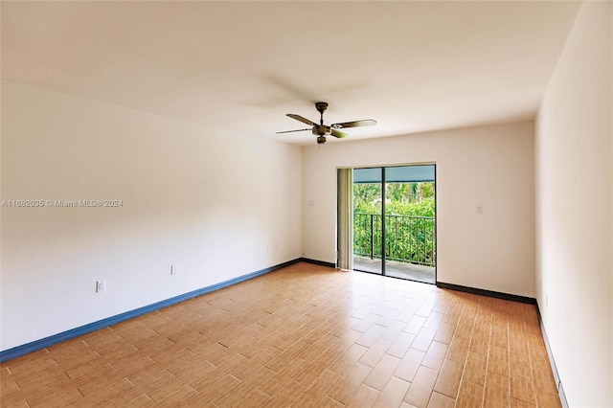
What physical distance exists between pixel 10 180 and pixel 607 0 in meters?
4.16

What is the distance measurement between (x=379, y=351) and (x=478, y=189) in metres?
2.79

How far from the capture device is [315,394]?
2.13m

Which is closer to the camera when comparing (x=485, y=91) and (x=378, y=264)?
(x=485, y=91)

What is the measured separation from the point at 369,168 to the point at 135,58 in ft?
13.1

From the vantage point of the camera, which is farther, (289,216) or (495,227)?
(289,216)

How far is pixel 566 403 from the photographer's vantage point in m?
1.90

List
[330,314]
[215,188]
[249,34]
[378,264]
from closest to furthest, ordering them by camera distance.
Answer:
[249,34], [330,314], [215,188], [378,264]

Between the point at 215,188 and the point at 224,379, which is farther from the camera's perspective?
the point at 215,188

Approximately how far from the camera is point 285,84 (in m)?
2.60

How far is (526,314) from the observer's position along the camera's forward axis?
349cm

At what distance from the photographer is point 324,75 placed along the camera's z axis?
2.39 metres

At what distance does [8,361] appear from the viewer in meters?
2.54

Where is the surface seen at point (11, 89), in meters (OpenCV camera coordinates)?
(-2.61, -1.01, 2.57)

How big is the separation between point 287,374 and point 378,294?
86.0 inches

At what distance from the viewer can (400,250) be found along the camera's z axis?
566cm

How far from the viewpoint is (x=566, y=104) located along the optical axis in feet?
6.40

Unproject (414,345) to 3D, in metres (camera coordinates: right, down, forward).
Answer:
(1.04, 1.37, 2.81)

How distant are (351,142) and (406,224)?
1.87m

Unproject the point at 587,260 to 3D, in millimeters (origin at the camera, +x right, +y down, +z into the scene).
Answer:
(1470, 298, 1518)

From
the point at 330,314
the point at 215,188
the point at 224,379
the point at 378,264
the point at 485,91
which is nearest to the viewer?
the point at 224,379

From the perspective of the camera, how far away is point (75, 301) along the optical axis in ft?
9.75

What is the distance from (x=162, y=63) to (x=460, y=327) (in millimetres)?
3814
